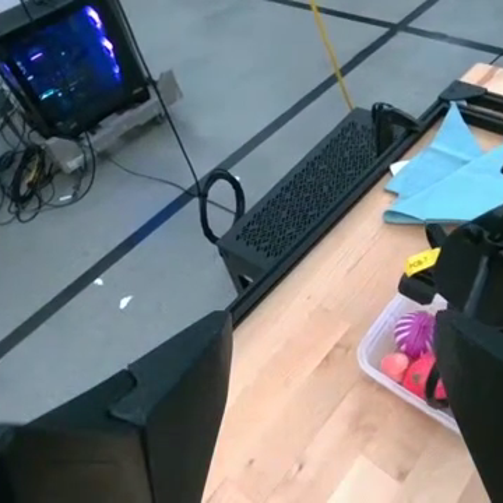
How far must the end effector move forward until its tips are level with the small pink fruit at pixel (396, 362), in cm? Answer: 31.5 cm
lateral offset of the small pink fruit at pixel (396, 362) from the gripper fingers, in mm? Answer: right by 95 mm
